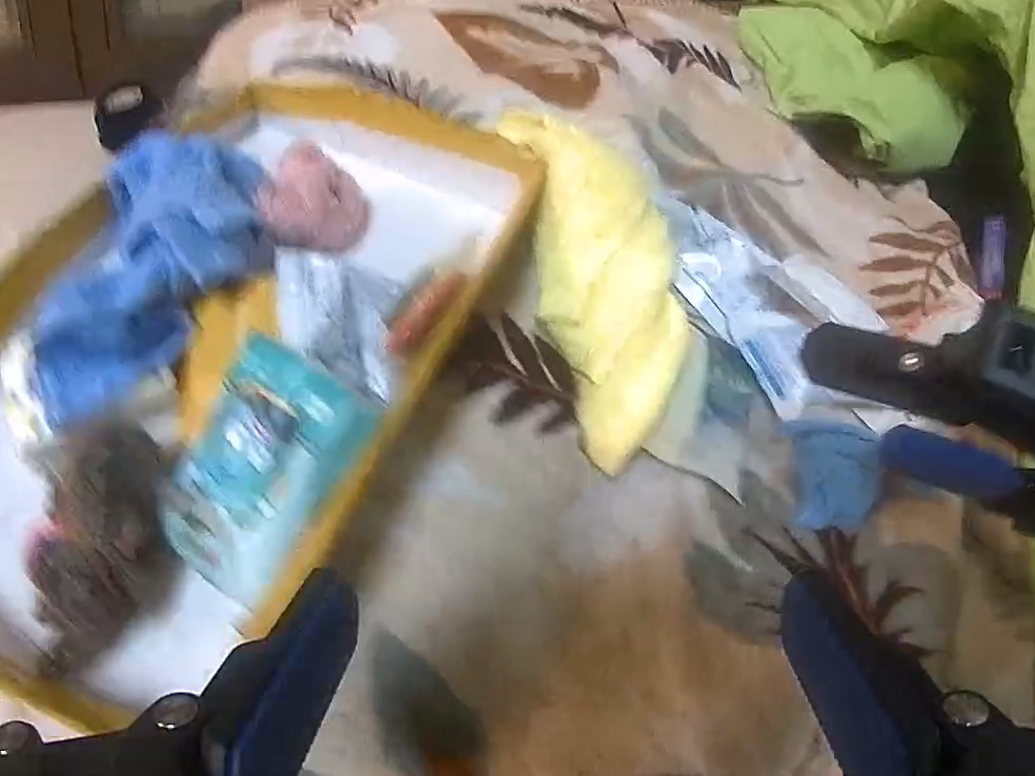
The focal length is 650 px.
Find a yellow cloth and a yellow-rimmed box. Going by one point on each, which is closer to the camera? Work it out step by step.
Yellow cloth: pixel (611, 312), depth ≈ 26.2 cm
Yellow-rimmed box: pixel (424, 160), depth ≈ 31.2 cm
Compare the depths: 26.2 < 31.2
Answer: yellow cloth
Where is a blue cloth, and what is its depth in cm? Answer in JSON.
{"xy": [184, 236], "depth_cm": 19.9}
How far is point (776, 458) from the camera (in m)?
0.286
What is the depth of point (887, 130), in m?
0.426
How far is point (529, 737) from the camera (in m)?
0.191
